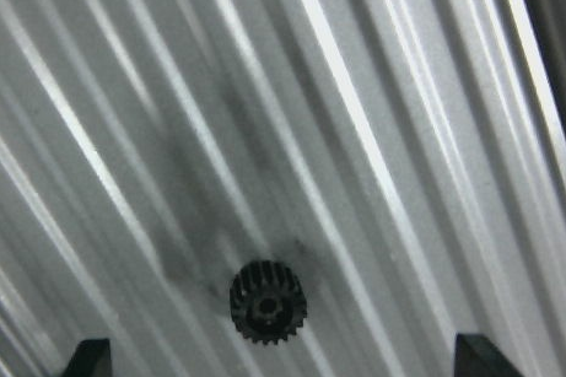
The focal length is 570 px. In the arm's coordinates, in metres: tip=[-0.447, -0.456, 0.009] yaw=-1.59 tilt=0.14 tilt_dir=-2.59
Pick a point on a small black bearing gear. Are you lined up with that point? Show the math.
Small black bearing gear: at (265, 303)
Spot straight below the gripper: (277, 341)
Error right in the picture ≈ -0.002 m
Error up in the picture ≈ 0.010 m
Picture right, in the arm's axes = (cos(yaw), sin(yaw)) = (cos(-1.59), sin(-1.59)) = (-0.019, -1.000)
Picture up, in the arm's axes = (-sin(yaw), cos(yaw)) = (1.000, -0.019)
Move = error right · picture right + error up · picture up = -0.002 · (-0.019, -1.000) + 0.010 · (1.000, -0.019) = (0.010, 0.002) m
Target = tip + move = (-0.447, -0.456) + (0.010, 0.002) = (-0.437, -0.454) m
Distance to move = √(0.010² + 0.002²) = 0.010 m
Lined up (within 0.02 m)? 0.010 < 0.02, so yes
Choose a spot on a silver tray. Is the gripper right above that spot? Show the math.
Silver tray: at (356, 32)
Spot straight below the gripper: (277, 341)
Error right in the picture ≈ 0.022 m
Error up in the picture ≈ 0.086 m
Picture right, in the arm's axes = (cos(yaw), sin(yaw)) = (cos(-1.59), sin(-1.59)) = (-0.019, -1.000)
Picture up, in the arm's axes = (-sin(yaw), cos(yaw)) = (1.000, -0.019)
Move = error right · picture right + error up · picture up = 0.022 · (-0.019, -1.000) + 0.086 · (1.000, -0.019) = (0.086, -0.024) m
Target = tip + move = (-0.447, -0.456) + (0.086, -0.024) = (-0.361, -0.480) m
Distance to move = √(0.086² + (-0.024)²) = 0.089 m
Lined up (within 0.02 m)? 0.089 ≥ 0.02, so no
